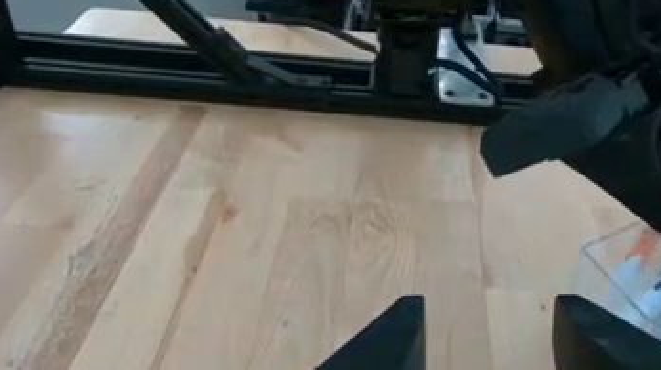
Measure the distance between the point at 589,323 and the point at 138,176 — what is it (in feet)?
1.476

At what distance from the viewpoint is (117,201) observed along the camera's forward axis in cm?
47.2

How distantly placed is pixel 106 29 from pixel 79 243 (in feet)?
1.026

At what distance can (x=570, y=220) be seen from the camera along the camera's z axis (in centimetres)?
45.7

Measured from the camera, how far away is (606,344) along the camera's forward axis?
0.078 metres

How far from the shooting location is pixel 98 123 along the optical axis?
0.556 metres

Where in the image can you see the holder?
[627, 277]

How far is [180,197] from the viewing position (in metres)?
0.476

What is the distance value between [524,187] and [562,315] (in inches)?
16.25

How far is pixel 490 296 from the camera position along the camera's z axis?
394 mm

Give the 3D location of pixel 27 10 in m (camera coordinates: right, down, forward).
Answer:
(-1.141, -0.666, 2.592)

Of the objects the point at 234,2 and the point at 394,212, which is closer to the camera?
the point at 394,212

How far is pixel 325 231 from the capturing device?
0.445 meters

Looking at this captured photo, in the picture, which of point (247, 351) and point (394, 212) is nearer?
point (247, 351)

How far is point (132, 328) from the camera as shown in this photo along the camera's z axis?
14.87 inches

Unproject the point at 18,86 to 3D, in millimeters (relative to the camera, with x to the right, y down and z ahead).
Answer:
(-275, -87, 603)

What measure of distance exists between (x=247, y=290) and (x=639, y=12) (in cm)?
27.6
